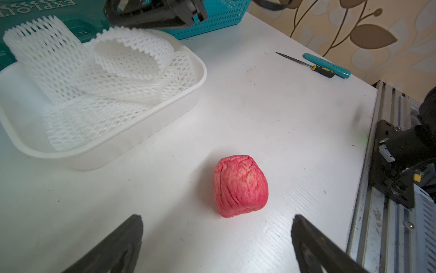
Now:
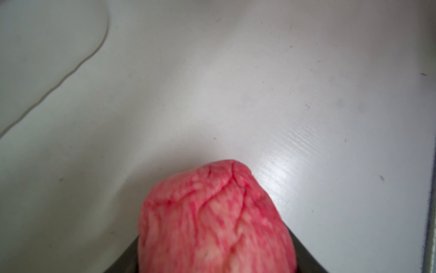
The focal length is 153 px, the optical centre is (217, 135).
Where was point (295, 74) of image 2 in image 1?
[279, 131]
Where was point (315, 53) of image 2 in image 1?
[290, 124]
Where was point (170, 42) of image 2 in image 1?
[220, 109]
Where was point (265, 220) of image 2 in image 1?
[257, 169]
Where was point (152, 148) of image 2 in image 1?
[209, 151]
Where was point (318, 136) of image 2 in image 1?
[289, 162]
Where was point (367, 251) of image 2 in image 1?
[314, 225]
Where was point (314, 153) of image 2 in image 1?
[286, 170]
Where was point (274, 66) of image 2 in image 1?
[268, 126]
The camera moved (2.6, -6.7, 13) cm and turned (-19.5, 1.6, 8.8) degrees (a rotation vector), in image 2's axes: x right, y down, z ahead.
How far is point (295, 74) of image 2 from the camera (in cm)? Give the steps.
Match in image 1: (279, 131)
Lens distortion: small
Without the rotation = (279, 131) rotated by (19.5, -1.6, -8.8) degrees = (273, 67)
Parallax in x = 273 - 295 = -22 px
Pixels from centre = 273 - 217 = 56 px
Depth = (focal length * move right - pixels from centre * move ahead) / parallax = (153 * 2.6 - 56 * 13) / (-22) = (397.8 - 728) / (-22) = -330.2 / (-22) = 15.0 cm
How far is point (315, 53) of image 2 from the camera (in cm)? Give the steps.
Match in image 1: (290, 124)
Lens distortion: small, but non-square pixels can throw off triangulation
Estimated depth ≈ 16.0 cm
